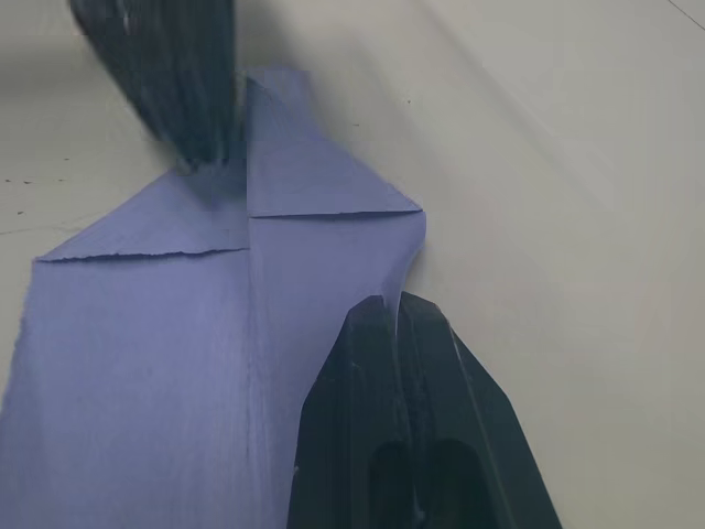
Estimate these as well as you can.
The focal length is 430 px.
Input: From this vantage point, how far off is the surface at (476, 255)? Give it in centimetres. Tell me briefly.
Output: I'd estimate 11.8 centimeters.
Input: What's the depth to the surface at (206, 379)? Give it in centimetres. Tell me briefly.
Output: Its depth is about 9.0 centimeters.
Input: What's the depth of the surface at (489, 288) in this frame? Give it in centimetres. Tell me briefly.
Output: About 11.3 centimeters from the camera.
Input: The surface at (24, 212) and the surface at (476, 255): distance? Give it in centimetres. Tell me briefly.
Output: My estimate is 12.0 centimeters.
